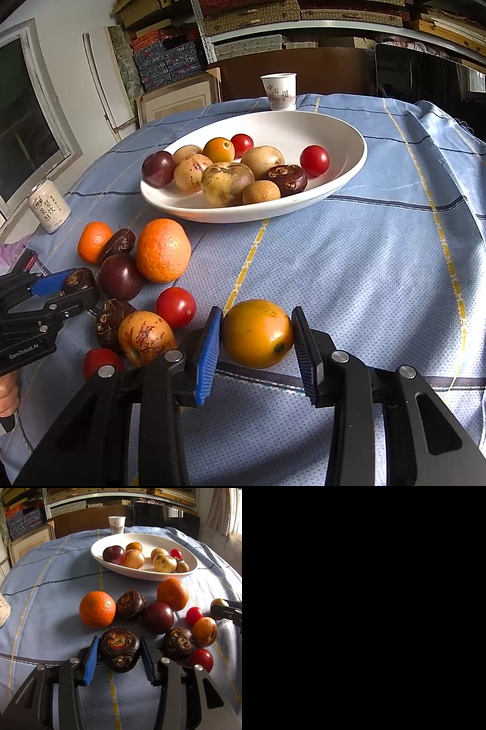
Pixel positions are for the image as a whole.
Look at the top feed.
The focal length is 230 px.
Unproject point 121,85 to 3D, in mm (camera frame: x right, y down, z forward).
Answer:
(-878, -1122, 1173)

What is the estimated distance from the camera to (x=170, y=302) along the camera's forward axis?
13.8 cm

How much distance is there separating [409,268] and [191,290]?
0.164 meters

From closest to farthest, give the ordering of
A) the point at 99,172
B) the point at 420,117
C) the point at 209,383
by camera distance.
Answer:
the point at 209,383
the point at 420,117
the point at 99,172

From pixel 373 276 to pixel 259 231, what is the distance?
9.9 centimetres

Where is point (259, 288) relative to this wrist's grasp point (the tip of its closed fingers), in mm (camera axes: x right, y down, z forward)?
(2, -12, 30)

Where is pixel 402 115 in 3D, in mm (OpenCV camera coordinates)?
(328, -277, 343)

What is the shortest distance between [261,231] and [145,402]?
16.0 centimetres

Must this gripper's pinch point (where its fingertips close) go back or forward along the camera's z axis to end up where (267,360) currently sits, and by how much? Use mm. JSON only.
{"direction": "back", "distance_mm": 27}

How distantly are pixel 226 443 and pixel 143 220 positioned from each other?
233 mm

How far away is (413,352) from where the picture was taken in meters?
0.095

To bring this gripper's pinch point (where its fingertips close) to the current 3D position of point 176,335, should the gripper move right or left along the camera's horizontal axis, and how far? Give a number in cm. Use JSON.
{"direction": "left", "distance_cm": 5.6}

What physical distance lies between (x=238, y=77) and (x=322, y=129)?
1150mm

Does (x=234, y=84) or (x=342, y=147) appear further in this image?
(x=234, y=84)

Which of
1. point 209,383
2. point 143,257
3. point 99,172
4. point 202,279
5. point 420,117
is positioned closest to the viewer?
point 209,383

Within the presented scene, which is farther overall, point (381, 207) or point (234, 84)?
point (234, 84)

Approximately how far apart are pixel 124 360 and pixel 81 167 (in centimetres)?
148.1

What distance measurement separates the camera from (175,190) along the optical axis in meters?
0.249

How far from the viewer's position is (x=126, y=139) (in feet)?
1.893

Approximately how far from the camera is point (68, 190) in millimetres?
428

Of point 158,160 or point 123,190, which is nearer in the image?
point 158,160

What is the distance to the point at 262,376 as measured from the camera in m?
0.114

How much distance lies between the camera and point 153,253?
0.149 meters

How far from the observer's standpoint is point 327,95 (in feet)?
1.462

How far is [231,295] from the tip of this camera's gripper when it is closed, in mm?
36

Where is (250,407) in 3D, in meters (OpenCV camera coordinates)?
(0.003, 0.090, 0.102)

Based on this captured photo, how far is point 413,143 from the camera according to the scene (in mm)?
254
